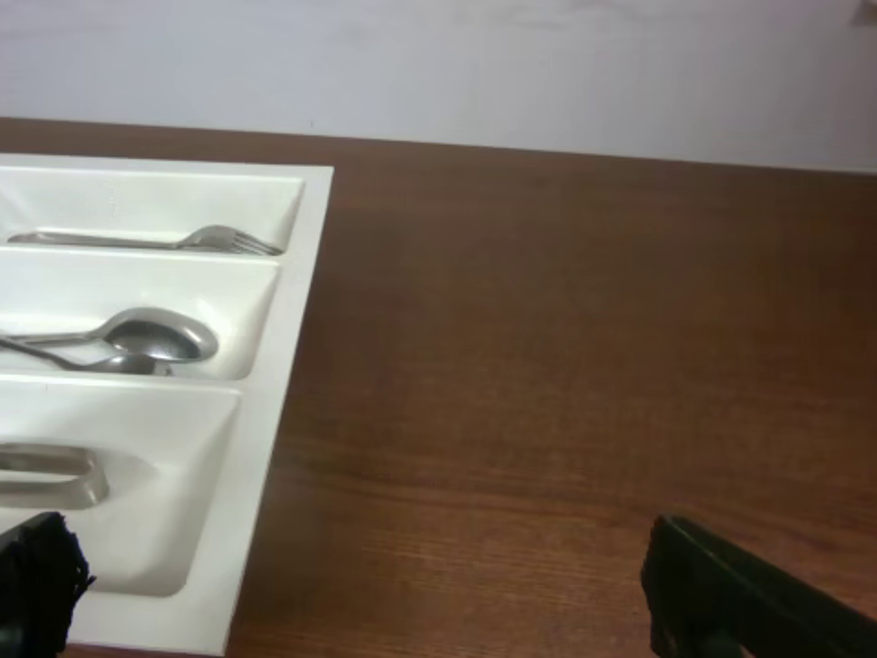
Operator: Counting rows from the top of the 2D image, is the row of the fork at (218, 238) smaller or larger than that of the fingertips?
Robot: Smaller
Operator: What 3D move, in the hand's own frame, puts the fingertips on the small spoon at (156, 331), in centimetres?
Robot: Left 12.4 cm, then down 8.1 cm, then forward 25.4 cm
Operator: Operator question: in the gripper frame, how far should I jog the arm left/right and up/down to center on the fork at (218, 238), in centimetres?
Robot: Left 10.3 cm, then down 5.0 cm
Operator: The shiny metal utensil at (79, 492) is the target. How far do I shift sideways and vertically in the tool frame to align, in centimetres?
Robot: Left 13.9 cm, then down 12.6 cm
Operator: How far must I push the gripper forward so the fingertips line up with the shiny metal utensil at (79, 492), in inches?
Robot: 6.3 in
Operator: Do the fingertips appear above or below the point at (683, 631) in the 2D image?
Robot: Above
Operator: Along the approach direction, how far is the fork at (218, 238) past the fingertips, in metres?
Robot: 0.348 m
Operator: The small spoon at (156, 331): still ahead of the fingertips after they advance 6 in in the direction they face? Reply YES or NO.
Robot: YES
